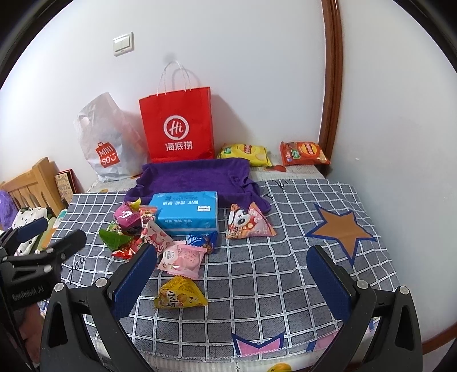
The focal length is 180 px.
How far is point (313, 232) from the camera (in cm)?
35.4
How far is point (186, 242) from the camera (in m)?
0.348
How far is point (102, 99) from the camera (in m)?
0.383
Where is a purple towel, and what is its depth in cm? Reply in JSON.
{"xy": [226, 177], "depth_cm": 54.5}
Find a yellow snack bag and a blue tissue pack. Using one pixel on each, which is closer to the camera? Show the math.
Yellow snack bag: pixel (256, 154), depth ≈ 61.6 cm
Blue tissue pack: pixel (183, 213), depth ≈ 34.1 cm
Comparison: 34.1 < 61.6
Answer: blue tissue pack
